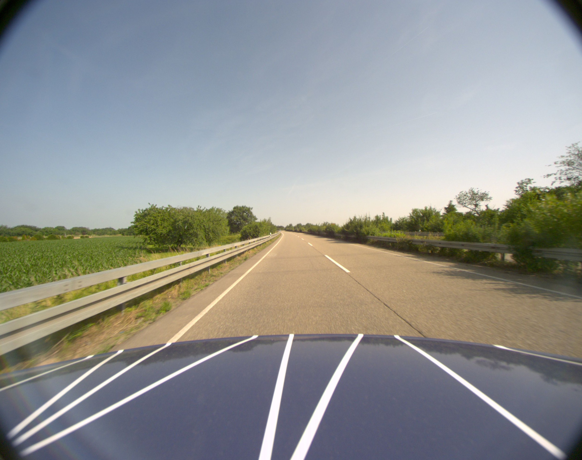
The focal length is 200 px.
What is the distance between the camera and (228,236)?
6645 centimetres

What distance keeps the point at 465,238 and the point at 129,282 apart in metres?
11.4

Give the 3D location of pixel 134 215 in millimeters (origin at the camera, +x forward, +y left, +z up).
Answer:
(34575, 26637, 2893)

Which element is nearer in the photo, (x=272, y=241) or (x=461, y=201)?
(x=272, y=241)

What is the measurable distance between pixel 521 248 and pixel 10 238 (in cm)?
13739

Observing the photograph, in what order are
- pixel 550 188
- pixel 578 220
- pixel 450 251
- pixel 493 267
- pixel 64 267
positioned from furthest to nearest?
pixel 550 188
pixel 64 267
pixel 450 251
pixel 493 267
pixel 578 220

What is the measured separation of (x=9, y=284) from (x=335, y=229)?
32.4 metres

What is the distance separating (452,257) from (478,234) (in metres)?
1.81

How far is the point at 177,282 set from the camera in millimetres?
5111

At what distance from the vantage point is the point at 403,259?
9.95 meters

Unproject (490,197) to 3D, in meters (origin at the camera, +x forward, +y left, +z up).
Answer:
(38.63, -37.58, 6.47)

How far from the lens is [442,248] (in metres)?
9.89

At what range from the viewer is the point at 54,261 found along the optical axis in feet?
64.7

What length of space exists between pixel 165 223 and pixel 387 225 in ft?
149

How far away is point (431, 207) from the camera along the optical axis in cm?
3569

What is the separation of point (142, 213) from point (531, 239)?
44391mm

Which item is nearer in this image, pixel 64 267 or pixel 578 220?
pixel 578 220

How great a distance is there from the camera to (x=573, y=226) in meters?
5.13

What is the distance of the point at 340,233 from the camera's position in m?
27.0

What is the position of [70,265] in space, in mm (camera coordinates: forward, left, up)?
(17981, 19525, -2893)

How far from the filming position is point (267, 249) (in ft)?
59.8

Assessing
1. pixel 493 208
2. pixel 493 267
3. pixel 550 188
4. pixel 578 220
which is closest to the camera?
pixel 578 220

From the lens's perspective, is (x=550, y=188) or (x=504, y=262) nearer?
(x=504, y=262)
